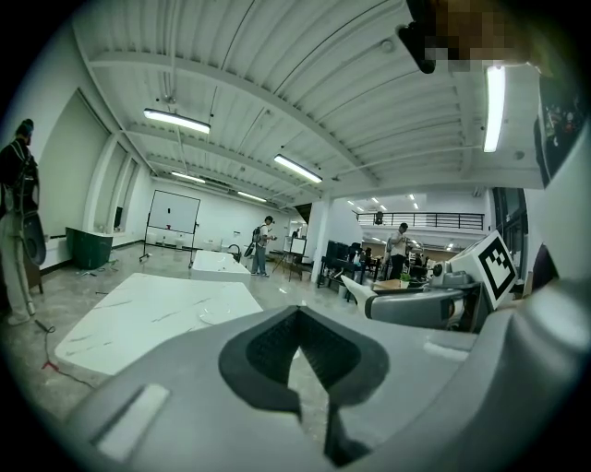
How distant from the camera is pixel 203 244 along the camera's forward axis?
15.864 ft

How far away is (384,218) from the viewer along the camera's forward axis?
524.0 cm

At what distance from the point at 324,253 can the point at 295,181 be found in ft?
7.89

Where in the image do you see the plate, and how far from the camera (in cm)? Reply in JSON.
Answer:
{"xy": [217, 312], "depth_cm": 51.1}

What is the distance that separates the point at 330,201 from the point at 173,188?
5.81 metres

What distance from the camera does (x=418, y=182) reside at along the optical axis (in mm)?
2265

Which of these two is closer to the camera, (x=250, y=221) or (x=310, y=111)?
(x=310, y=111)

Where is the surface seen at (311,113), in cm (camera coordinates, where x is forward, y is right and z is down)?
(163.7, 21.4, -180.6)

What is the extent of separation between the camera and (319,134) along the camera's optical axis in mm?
1850

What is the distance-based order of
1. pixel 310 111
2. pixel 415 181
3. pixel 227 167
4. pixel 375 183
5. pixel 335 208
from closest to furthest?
pixel 310 111 < pixel 415 181 < pixel 375 183 < pixel 227 167 < pixel 335 208

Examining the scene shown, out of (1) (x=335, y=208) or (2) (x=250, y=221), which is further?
(2) (x=250, y=221)

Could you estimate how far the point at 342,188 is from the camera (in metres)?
3.90

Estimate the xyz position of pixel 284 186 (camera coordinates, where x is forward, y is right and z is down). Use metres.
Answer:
(4.782, -0.432, -1.795)

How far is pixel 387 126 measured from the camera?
59.55 inches

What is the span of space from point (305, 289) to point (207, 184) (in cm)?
504.7

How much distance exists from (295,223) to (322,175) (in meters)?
2.16

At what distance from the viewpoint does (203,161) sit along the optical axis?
3.46m

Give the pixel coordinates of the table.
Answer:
[139, 314]

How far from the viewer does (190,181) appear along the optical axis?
14.088 feet
